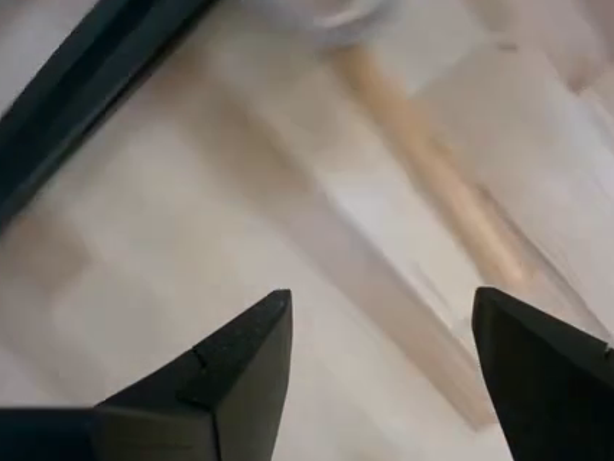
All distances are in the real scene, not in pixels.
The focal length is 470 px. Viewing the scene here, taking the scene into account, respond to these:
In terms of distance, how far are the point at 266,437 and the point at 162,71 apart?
135mm

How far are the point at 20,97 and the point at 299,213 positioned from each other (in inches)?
3.98

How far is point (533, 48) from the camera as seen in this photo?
148mm

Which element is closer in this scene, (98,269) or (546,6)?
(546,6)

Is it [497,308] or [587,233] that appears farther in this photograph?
[587,233]

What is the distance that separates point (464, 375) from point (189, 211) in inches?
5.20

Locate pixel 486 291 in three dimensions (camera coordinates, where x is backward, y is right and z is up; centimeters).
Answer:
(-10.0, 3.9, -1.3)

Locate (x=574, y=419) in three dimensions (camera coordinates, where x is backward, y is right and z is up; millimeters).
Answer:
(-65, 39, -28)

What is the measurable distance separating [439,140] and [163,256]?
0.390 ft

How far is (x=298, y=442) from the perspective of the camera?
221 mm

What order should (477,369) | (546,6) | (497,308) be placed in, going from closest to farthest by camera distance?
(497,308)
(546,6)
(477,369)

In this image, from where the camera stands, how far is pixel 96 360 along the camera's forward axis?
0.222 meters

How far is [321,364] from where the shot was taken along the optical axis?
20.4cm

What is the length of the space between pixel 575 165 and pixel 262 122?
113 millimetres

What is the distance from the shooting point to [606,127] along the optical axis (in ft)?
0.499

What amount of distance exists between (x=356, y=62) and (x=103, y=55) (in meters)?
0.081

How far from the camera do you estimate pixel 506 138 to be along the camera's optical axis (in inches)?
6.25

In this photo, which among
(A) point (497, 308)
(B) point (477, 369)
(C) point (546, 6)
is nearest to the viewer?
(A) point (497, 308)

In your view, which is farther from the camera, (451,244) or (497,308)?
(451,244)

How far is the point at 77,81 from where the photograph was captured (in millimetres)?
155

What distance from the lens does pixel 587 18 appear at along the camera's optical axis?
0.142 metres

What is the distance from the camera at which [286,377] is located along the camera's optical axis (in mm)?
99

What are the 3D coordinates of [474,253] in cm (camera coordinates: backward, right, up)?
(-17.5, 6.4, -0.9)
